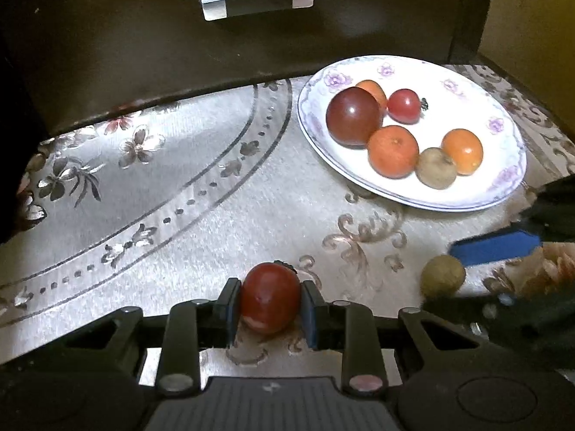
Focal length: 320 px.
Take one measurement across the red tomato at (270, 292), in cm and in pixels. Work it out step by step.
Actual span: about 3.7 cm
Opposite edges: (268, 338), (272, 262)
Span in the image = sqrt((272 - 268)^2 + (338 - 262)^2) = 76 px
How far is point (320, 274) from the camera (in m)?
0.178
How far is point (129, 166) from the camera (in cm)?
23.9
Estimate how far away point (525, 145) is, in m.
0.228
